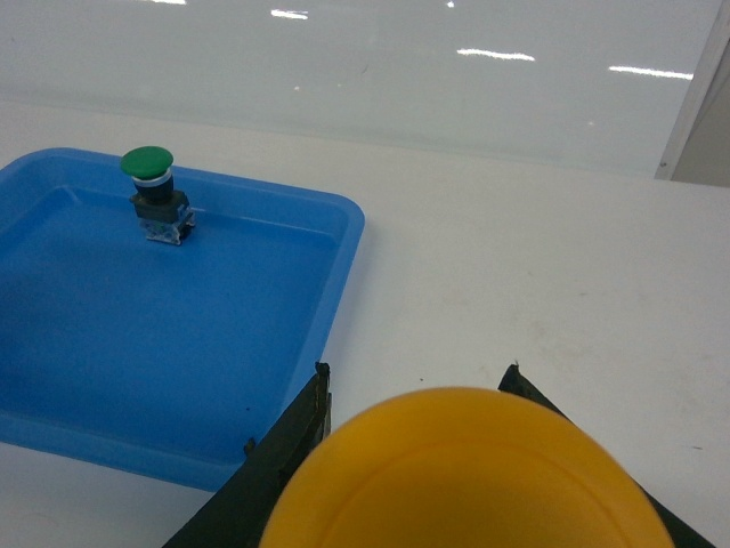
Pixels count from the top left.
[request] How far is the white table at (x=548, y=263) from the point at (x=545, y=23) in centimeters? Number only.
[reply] 26.5
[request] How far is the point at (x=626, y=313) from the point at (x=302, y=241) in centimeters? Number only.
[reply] 28.0
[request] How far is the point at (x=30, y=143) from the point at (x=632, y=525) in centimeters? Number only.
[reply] 61.9
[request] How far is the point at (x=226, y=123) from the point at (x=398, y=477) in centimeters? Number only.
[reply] 57.9
